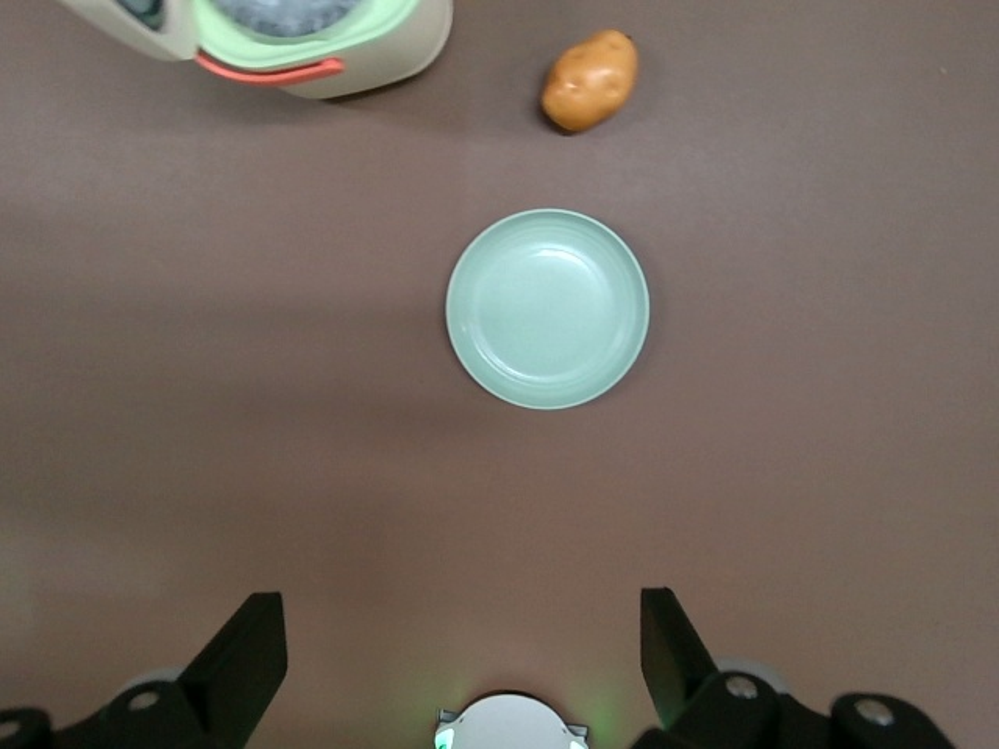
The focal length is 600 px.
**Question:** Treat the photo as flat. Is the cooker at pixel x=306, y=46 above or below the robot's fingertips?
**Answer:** above

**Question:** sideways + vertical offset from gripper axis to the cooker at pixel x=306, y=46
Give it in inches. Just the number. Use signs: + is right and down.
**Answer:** -5.4, -10.0

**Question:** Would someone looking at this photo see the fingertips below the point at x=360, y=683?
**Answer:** no

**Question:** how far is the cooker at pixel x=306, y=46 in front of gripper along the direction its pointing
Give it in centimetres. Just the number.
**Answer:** 31.1

